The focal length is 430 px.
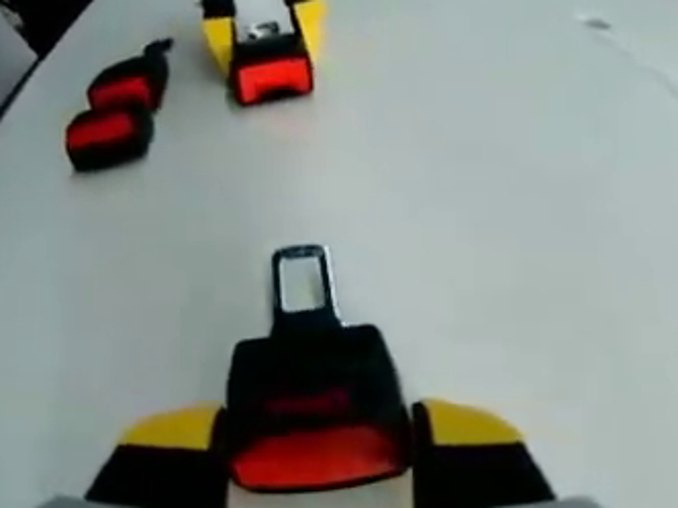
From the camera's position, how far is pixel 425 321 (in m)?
0.156

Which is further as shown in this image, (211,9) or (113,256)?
(211,9)

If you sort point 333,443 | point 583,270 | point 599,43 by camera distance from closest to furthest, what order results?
point 333,443, point 583,270, point 599,43

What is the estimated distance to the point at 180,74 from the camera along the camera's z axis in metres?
0.306

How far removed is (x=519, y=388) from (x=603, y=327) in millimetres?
46

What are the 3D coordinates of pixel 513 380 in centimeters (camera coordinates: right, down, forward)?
(6.1, 4.5, 13.8)

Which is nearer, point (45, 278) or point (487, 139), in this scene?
point (45, 278)

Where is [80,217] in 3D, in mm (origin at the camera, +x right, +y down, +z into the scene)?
(-139, -18, 203)

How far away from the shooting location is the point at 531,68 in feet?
0.928

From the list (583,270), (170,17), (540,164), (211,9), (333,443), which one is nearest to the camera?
(333,443)

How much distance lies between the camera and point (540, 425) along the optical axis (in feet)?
0.412

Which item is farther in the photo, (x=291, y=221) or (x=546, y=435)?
(x=291, y=221)

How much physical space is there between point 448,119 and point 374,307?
0.136 metres

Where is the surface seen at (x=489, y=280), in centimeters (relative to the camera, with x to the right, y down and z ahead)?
(6.0, 1.1, 16.5)

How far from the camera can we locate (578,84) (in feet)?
0.877

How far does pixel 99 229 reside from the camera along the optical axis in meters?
0.196

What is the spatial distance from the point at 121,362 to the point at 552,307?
6.62 inches

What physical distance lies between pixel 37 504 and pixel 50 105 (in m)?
0.337

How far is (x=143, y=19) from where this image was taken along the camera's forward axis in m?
0.440

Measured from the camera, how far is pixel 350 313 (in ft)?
0.524

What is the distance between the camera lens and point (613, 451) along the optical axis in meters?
0.115

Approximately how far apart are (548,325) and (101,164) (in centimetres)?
24.3

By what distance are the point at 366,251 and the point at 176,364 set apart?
88 mm
